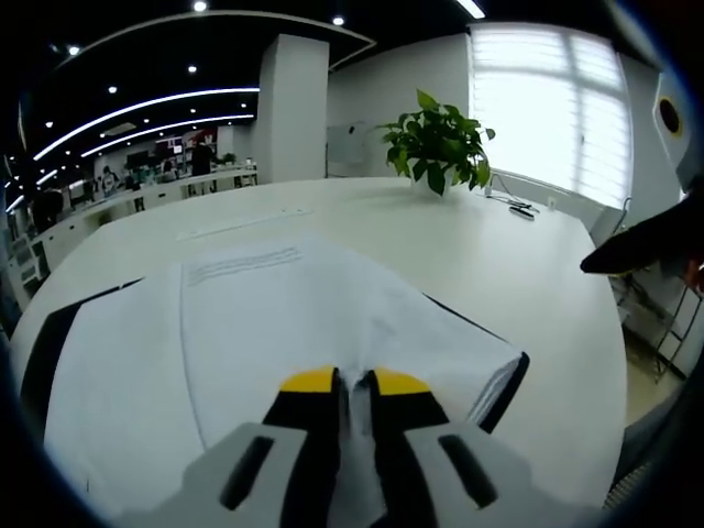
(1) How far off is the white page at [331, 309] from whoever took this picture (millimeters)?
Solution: Around 169mm
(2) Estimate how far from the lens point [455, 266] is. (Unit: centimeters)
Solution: Around 26cm
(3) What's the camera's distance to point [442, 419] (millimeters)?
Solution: Around 62mm
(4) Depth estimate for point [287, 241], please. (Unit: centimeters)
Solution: Around 30cm
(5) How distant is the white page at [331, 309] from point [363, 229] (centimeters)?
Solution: Around 23cm
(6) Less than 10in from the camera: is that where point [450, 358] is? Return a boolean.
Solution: True
